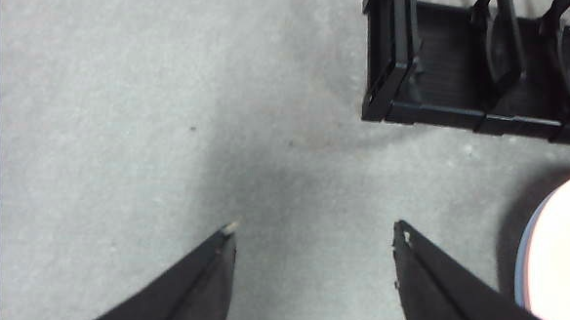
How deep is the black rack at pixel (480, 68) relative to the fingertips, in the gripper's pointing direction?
27.1 cm
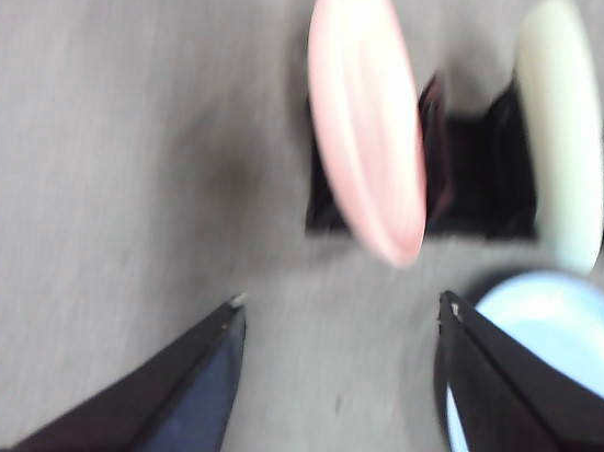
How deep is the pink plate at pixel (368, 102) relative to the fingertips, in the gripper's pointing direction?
22.9 cm
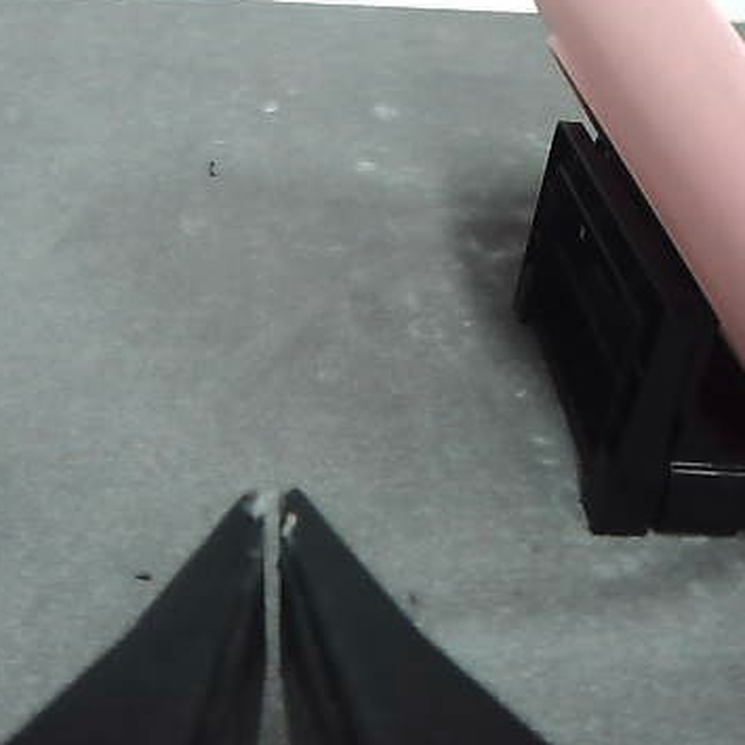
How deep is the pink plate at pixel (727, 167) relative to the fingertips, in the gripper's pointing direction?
8.5 cm
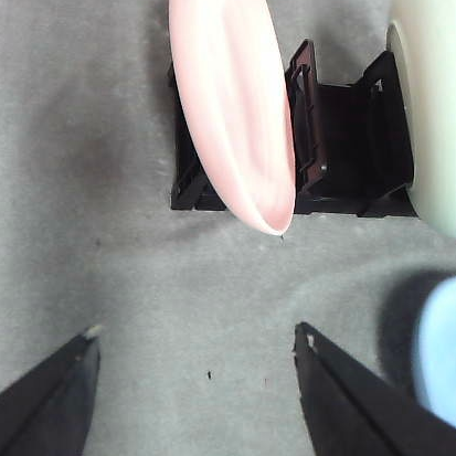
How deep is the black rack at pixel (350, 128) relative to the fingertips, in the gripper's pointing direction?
33.3 cm
